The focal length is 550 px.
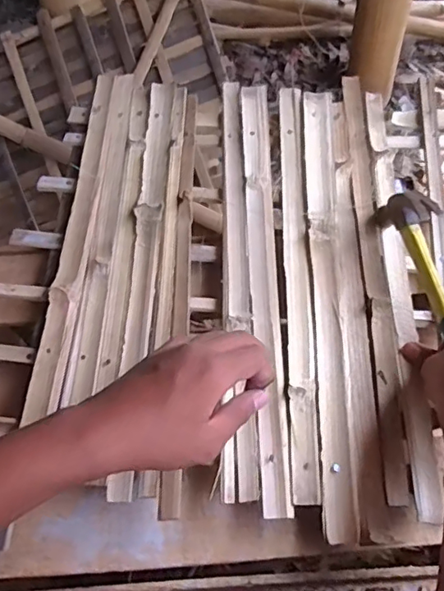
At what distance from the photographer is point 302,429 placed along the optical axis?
48.9 centimetres

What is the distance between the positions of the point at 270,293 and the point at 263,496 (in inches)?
7.83

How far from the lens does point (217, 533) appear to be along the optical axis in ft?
1.570

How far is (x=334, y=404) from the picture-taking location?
1.645 feet

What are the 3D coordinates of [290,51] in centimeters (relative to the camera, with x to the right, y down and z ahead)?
(15.6, -55.9, 126.1)

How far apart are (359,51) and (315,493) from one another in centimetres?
91.7

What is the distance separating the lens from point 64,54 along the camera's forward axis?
0.896 m

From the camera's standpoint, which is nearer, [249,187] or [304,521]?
[304,521]

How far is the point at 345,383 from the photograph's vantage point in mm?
511

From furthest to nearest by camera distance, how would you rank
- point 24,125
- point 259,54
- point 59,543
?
point 259,54 > point 24,125 > point 59,543

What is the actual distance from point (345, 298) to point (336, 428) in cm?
13.4

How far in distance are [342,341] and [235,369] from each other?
0.178 m

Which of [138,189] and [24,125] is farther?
[24,125]

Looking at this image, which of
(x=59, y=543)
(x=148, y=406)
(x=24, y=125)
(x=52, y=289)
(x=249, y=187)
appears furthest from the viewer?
(x=24, y=125)

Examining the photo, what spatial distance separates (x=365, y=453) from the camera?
0.481m

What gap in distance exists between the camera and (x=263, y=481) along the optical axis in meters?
0.463

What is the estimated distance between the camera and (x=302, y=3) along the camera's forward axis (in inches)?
45.03

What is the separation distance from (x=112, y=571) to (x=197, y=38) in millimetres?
782

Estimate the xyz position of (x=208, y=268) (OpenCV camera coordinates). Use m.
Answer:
(-0.014, -0.030, 0.596)

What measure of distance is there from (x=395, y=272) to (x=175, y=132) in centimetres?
30.6

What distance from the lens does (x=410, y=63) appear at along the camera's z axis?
4.009ft

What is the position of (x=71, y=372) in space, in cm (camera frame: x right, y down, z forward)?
(-14.3, 7.3, 52.0)

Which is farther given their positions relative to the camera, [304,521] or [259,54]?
[259,54]
